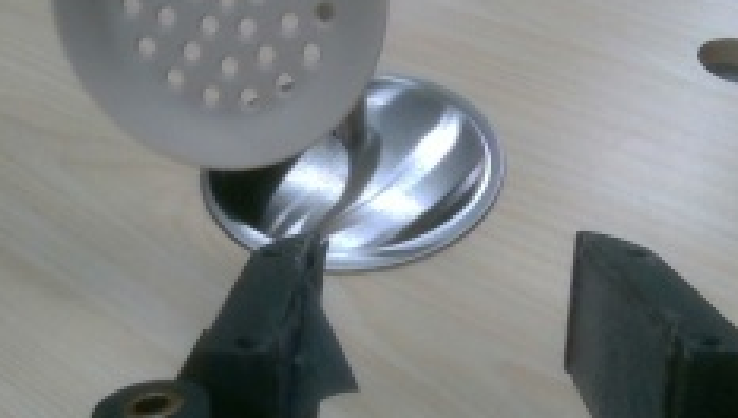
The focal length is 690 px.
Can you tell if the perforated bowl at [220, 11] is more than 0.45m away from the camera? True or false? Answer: False
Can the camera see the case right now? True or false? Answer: False
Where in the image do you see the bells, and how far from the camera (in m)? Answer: No bells in view
